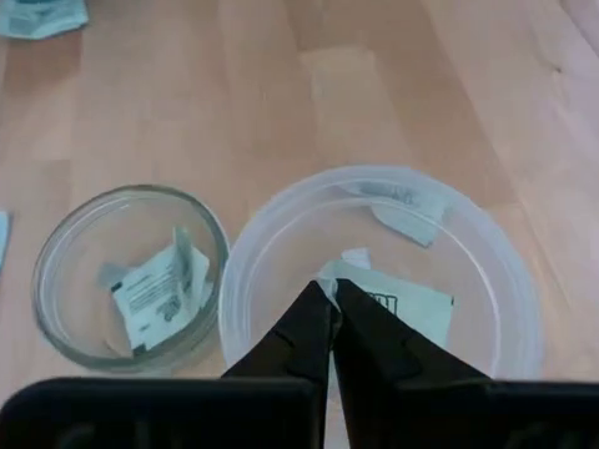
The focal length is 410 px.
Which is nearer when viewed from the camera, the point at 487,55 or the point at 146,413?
the point at 146,413

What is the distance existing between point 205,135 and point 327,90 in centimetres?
7.8

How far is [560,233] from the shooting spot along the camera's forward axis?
202 mm

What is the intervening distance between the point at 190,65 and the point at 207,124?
0.05 m

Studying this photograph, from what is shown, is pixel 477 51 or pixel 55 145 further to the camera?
pixel 477 51

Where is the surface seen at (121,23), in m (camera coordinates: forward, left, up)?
(0.273, 0.121, 0.137)

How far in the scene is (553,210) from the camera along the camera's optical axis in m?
0.21

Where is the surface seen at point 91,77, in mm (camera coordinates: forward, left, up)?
(250, 130, 92)

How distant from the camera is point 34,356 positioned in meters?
0.18

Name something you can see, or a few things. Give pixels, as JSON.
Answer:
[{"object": "dish", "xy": [66, 270]}, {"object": "bin", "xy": [491, 270]}]

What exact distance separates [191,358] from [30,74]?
212 mm

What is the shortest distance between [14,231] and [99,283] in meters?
0.06

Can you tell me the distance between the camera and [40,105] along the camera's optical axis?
0.791 ft

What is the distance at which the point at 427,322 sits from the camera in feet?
0.57

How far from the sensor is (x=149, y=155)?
225 millimetres

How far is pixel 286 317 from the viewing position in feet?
0.26

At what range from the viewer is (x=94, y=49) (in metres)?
0.26

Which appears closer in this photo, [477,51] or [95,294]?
[95,294]
